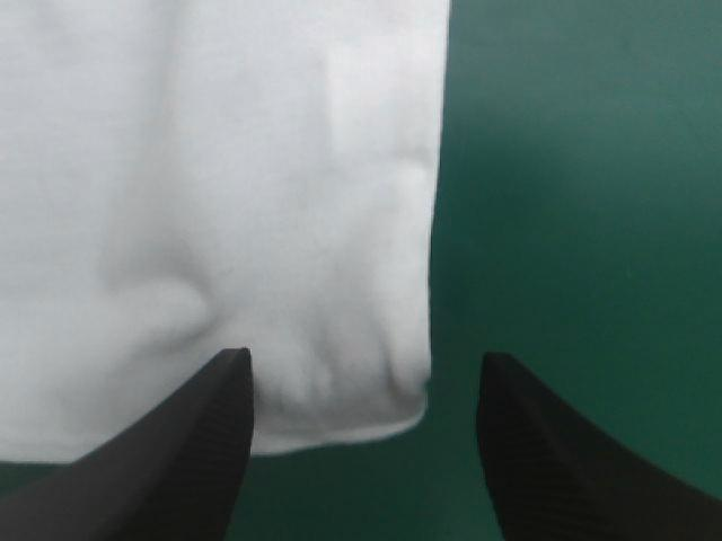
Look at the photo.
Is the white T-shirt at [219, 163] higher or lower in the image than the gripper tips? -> Higher
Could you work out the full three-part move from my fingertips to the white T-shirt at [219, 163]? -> Left: 3.1 centimetres; up: 4.8 centimetres; forward: 1.1 centimetres
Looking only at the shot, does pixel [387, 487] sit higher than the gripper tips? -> No
